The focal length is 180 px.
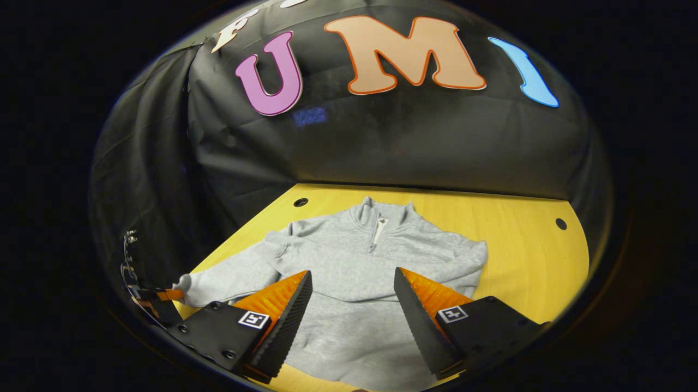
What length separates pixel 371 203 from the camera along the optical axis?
1.633ft

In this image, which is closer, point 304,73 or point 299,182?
point 304,73

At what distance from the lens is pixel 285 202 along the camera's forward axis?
646 millimetres

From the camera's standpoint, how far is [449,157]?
1.311 feet

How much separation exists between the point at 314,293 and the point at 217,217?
0.837 m

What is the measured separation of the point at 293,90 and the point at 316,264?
1.741 feet

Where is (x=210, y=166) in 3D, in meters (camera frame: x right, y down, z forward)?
(-0.656, -0.181, 0.617)

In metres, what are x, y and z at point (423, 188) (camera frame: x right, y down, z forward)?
(0.231, -0.043, 0.508)

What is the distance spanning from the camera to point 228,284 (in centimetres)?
27.9

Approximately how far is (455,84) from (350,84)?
0.883 ft

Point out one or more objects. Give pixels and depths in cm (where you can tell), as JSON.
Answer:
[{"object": "table", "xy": [523, 228]}, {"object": "garment", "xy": [354, 272], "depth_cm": 27.3}]

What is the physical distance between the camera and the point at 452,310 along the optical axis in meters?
0.064

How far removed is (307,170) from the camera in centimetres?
61.7

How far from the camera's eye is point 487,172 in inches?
14.39

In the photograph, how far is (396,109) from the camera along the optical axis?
0.380 metres

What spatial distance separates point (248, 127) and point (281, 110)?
0.172 meters

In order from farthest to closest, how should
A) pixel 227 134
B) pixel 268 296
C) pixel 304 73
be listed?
1. pixel 227 134
2. pixel 304 73
3. pixel 268 296

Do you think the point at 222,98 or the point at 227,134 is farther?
the point at 227,134
